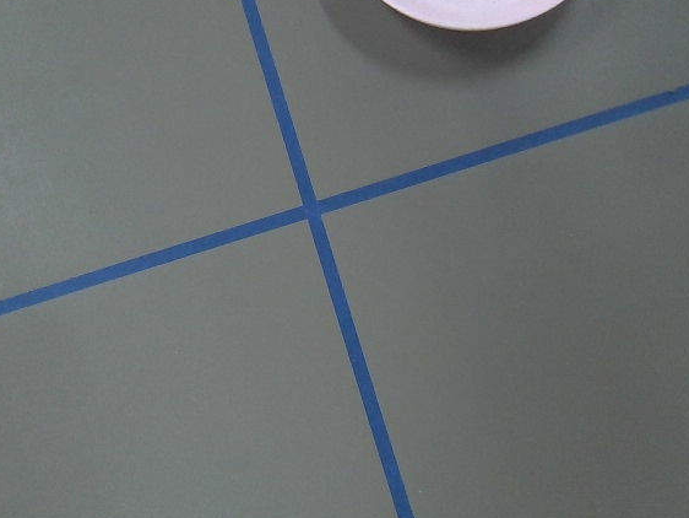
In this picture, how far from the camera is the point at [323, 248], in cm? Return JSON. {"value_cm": 40.3}
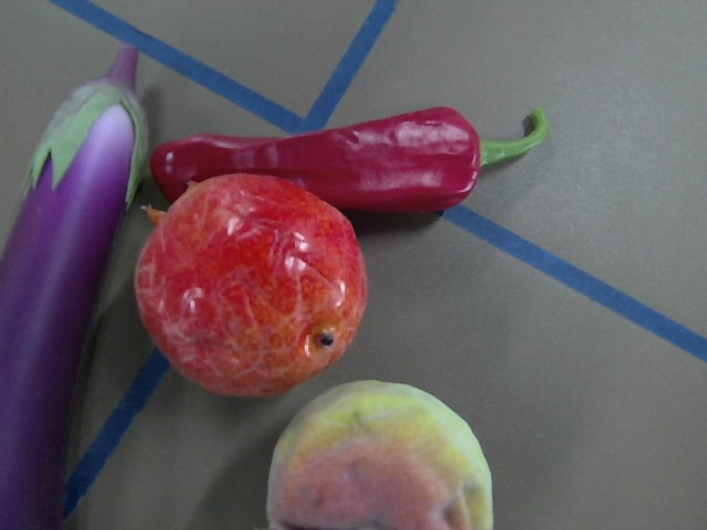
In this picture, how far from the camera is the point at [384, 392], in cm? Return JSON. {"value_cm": 16.4}
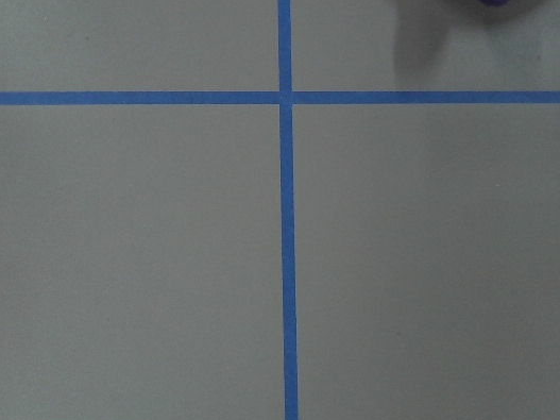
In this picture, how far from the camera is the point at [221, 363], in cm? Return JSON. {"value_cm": 38.0}
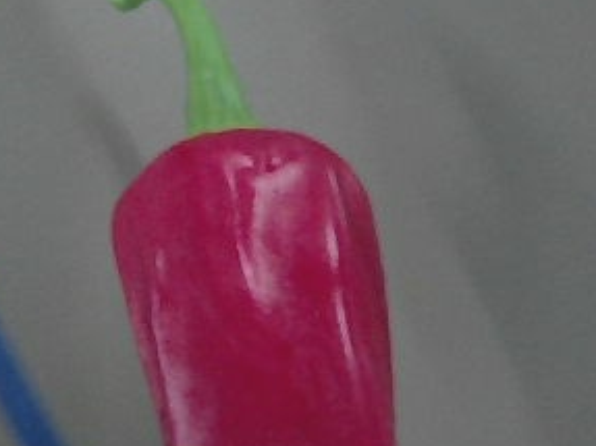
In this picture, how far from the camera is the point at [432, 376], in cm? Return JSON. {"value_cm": 24.0}
